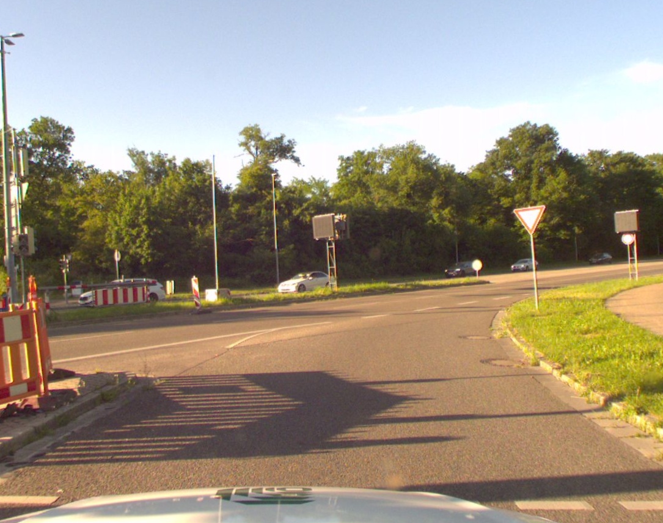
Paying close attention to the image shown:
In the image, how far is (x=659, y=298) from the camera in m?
19.1

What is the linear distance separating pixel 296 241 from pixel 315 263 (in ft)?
10.2

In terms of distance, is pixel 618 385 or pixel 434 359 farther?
pixel 434 359

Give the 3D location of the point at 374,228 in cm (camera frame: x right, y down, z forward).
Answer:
(436, -373, 6925)

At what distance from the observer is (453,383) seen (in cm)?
769

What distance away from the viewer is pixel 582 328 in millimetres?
12198

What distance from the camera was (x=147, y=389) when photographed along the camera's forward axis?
726 cm

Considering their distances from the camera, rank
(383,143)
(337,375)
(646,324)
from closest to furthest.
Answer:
(337,375)
(646,324)
(383,143)

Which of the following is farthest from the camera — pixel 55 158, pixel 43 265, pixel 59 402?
pixel 55 158

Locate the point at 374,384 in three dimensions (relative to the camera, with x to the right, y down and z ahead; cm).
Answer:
(49, 154, 766)

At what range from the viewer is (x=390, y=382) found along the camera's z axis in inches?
306

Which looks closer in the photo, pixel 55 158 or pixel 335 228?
pixel 335 228

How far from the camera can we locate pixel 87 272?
50639 mm

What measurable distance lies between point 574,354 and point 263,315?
1154 cm

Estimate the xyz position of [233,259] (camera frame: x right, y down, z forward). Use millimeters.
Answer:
(-9760, -171, 56096)

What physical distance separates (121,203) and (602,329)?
42995 mm

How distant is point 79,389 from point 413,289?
27.6 metres

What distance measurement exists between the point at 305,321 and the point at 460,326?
4190 millimetres

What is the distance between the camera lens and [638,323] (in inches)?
517

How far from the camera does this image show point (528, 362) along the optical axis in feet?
30.3

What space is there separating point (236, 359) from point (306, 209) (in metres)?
53.6

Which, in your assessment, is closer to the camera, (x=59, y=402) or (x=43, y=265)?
(x=59, y=402)

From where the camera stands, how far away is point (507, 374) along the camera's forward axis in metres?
8.34
